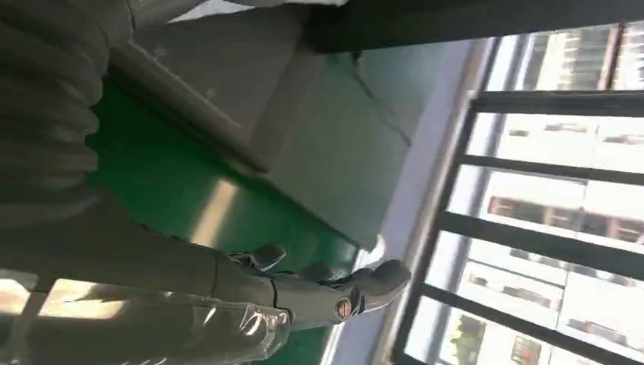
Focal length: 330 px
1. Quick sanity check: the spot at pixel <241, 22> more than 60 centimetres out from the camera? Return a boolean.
false
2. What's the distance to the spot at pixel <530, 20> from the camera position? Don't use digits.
twenty-three centimetres
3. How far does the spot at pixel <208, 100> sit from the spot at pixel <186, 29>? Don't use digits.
five centimetres
